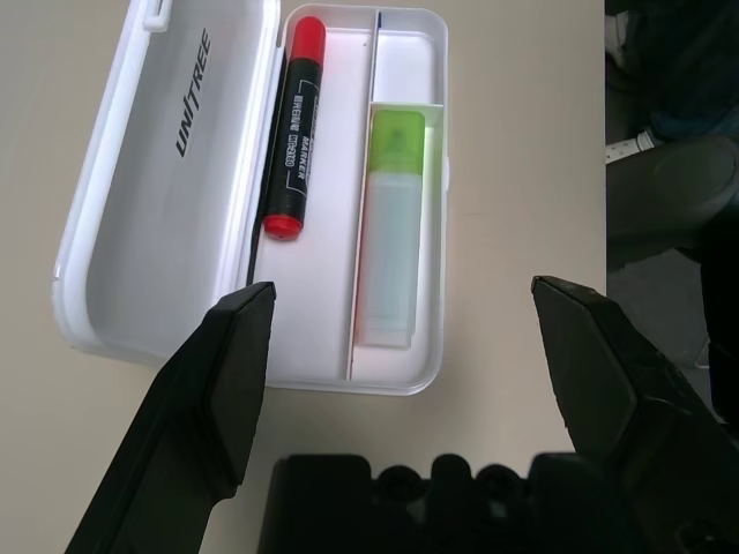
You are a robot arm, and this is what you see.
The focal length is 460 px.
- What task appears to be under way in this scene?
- Packing a pencil case
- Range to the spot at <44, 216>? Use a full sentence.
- In this image, the depth of the spot at <44, 216> is roughly 20.9 cm.
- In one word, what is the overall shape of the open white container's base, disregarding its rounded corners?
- Rectangular
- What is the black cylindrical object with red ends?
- A marker pen
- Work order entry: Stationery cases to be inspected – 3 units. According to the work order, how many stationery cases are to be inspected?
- The work order specifies that 3 units are to be inspected.
